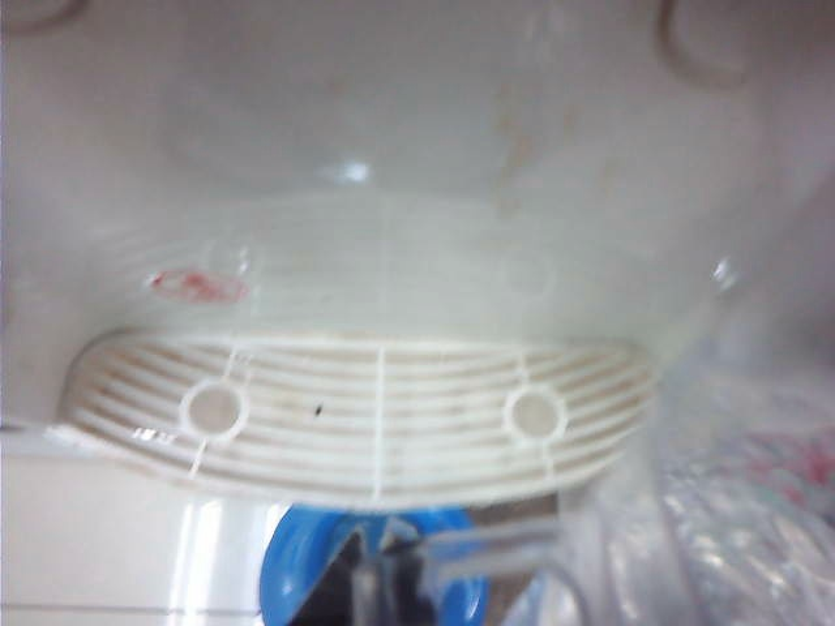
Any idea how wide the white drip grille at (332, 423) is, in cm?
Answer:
6.1 centimetres.
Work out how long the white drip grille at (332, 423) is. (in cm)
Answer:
20.9 centimetres.
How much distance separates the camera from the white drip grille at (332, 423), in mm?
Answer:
221 millimetres.
